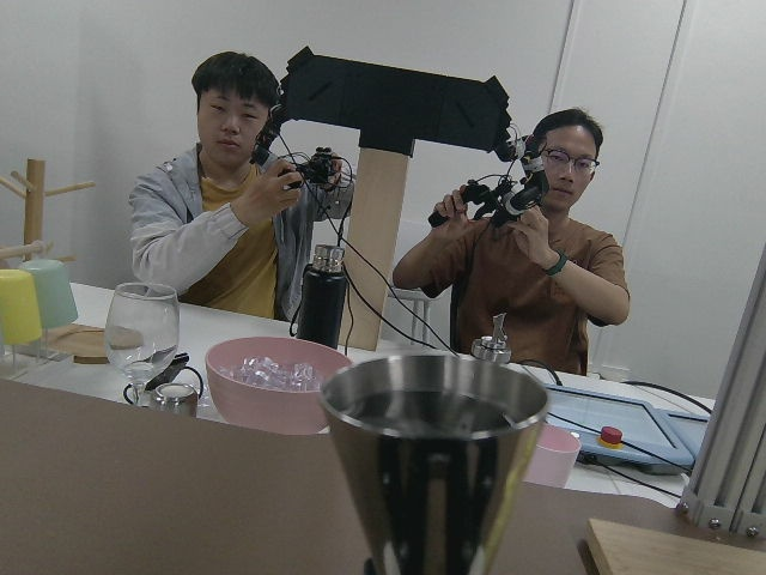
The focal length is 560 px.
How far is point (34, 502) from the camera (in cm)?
37.8
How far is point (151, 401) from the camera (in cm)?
67.0
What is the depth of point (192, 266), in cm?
114.7
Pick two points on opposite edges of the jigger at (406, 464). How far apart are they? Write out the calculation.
Physical span ≈ 6.6 cm
Edges: (342, 464), (526, 464)
Span in pixels = 526 − 342 = 184 px
